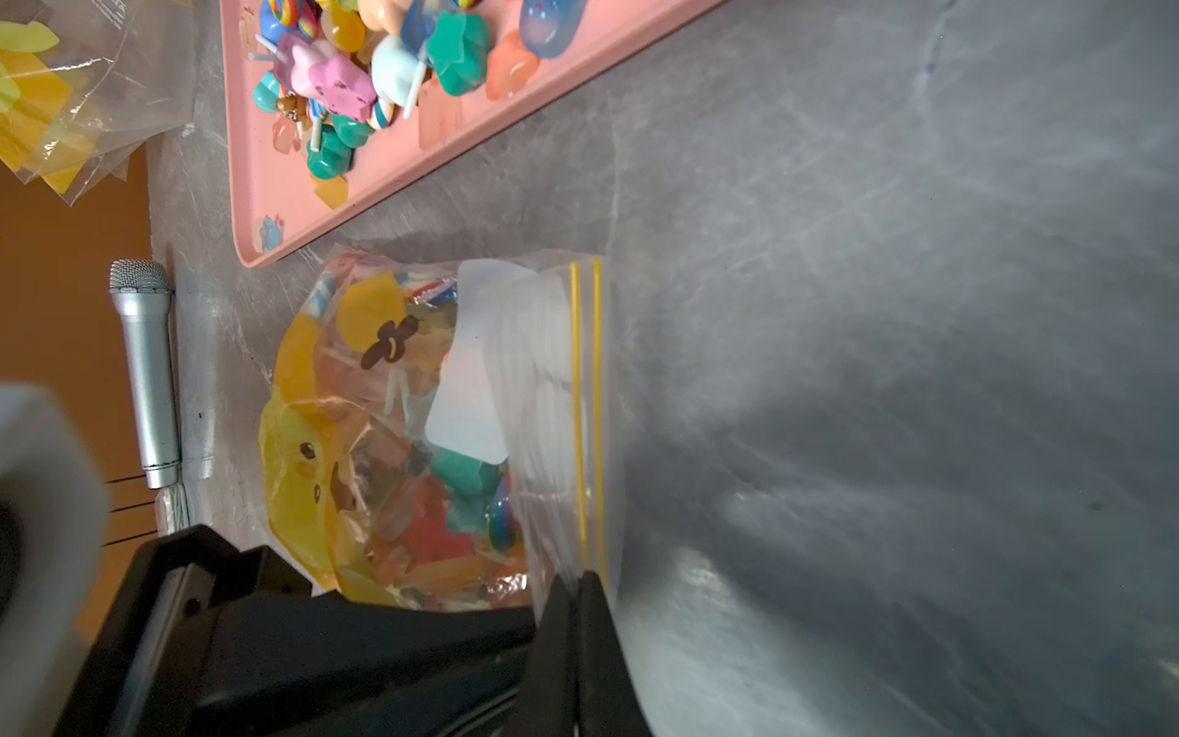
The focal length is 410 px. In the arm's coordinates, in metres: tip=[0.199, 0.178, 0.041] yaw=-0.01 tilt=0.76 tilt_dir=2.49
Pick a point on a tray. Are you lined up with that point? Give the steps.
Tray: pixel (272, 185)
Spot straight below the gripper: (646, 543)
Offset right in the image ≈ -0.270 m
Offset up in the image ≈ 0.147 m
Image right, in the arm's axes = (cos(yaw), sin(yaw)) = (cos(-0.01), sin(-0.01)) = (1.000, -0.010)
Image up, in the arm's axes = (-sin(yaw), cos(yaw)) = (0.010, 1.000)
Move = offset right · image right + offset up · image up = -0.270 · (1.000, -0.010) + 0.147 · (0.010, 1.000) = (-0.269, 0.150) m
New position = tip + move = (0.199, 0.178) + (-0.269, 0.150) = (-0.070, 0.328) m
Distance to move = √((-0.269)² + 0.150²) = 0.308 m
Lined up (within 0.02 m)? 0.308 ≥ 0.02, so no
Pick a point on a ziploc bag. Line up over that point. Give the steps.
Ziploc bag: pixel (444, 492)
Spot straight below the gripper: (646, 543)
Offset right in the image ≈ -0.061 m
Offset up in the image ≈ 0.007 m
Image right, in the arm's axes = (cos(yaw), sin(yaw)) = (cos(-0.01), sin(-0.01)) = (1.000, -0.010)
Image up, in the arm's axes = (-sin(yaw), cos(yaw)) = (0.010, 1.000)
Move = offset right · image right + offset up · image up = -0.061 · (1.000, -0.010) + 0.007 · (0.010, 1.000) = (-0.061, 0.008) m
New position = tip + move = (0.199, 0.178) + (-0.061, 0.008) = (0.138, 0.186) m
Distance to move = √((-0.061)² + 0.008²) = 0.062 m
Already lined up (within 0.02 m)? 0.062 ≥ 0.02, so no
